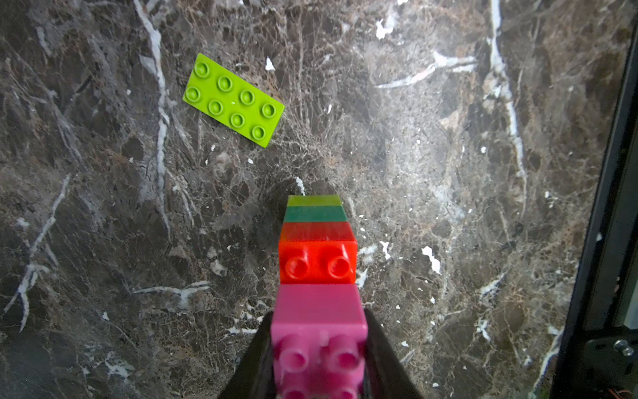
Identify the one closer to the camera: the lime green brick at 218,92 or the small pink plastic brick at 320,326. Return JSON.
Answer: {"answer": "small pink plastic brick"}
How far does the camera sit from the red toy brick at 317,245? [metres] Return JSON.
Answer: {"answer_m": 0.090}
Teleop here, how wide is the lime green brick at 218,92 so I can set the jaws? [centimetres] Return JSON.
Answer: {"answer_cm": 3.2}
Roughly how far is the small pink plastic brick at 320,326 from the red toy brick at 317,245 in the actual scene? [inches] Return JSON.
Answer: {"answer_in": 1.1}
